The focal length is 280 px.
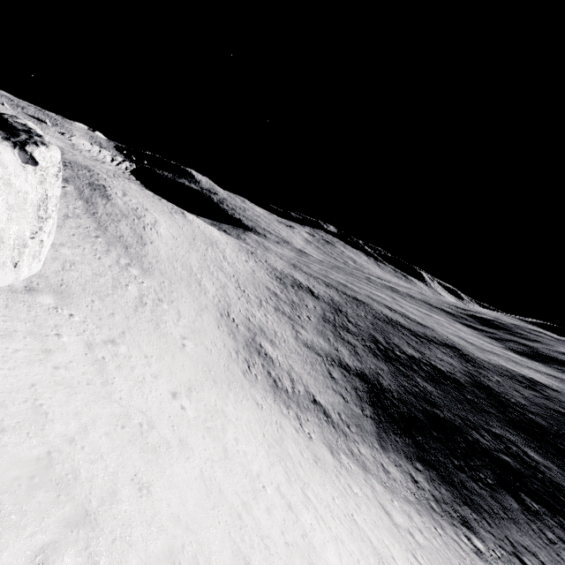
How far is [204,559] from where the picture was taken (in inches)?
330

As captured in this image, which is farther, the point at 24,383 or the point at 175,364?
the point at 175,364

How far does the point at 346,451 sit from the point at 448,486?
12.8 metres

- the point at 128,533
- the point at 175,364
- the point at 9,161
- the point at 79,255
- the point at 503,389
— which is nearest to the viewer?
the point at 128,533

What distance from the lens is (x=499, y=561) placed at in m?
24.2

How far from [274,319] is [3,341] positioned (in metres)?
36.5

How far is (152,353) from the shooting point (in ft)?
64.6

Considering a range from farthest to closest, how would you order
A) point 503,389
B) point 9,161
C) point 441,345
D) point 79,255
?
point 441,345 → point 503,389 → point 79,255 → point 9,161

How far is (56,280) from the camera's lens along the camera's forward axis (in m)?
18.3

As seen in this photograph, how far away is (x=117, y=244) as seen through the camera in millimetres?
29719

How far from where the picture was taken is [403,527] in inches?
878

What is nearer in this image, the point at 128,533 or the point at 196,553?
the point at 128,533

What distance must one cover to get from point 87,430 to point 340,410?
3110 centimetres

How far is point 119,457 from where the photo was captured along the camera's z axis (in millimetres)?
9734

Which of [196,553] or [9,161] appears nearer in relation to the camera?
[196,553]

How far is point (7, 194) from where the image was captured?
1331 cm

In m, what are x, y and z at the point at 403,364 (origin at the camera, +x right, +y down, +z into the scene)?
(23.55, 15.96, 55.22)

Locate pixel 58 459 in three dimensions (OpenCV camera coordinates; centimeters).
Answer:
(-639, 505, 806)

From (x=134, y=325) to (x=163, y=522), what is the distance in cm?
1502

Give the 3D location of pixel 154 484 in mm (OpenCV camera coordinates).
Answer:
(-4433, 6962, 9750)

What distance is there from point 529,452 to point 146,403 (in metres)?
53.8

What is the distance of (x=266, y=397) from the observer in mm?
28500

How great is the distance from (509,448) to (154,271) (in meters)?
54.0
